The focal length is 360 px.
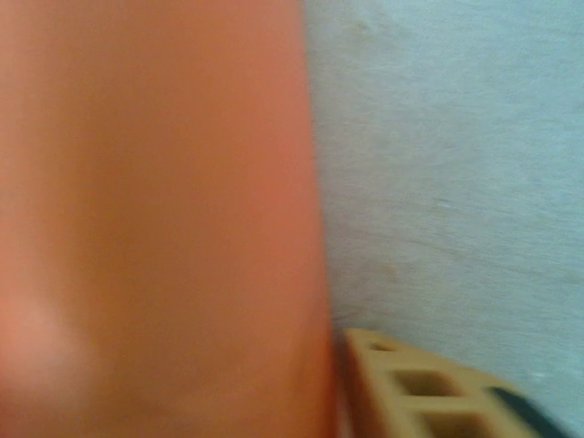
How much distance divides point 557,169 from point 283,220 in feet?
0.19

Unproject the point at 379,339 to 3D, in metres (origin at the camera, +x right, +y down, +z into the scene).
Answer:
(0.021, 0.029, 0.085)

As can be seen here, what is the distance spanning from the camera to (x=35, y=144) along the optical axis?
73 mm

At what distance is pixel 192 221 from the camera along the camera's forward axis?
0.08 m

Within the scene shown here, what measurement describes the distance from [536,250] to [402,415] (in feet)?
0.15

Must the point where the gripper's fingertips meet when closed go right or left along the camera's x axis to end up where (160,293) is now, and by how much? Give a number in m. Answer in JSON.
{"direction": "left", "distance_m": 0.027}

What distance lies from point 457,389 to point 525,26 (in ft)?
0.24

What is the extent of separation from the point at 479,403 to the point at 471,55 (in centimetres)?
6.8

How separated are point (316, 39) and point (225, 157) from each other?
1.42 inches

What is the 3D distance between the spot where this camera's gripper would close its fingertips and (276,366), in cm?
1.9

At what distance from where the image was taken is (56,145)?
73 mm

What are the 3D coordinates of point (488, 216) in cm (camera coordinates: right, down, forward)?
(4.4, 0.0, 7.9)

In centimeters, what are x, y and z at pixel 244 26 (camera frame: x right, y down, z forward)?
(-1.0, -4.2, 7.8)

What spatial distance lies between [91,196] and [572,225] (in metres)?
0.10

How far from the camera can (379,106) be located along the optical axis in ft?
0.27

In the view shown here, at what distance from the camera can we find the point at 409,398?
6.4 cm

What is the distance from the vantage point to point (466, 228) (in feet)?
0.27

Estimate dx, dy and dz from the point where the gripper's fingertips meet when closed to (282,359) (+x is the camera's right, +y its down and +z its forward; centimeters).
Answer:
(-0.2, -0.3, -1.7)

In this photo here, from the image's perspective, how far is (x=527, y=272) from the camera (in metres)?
0.08

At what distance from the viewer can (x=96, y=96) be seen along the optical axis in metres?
0.07

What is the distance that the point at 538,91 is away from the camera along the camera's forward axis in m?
0.07
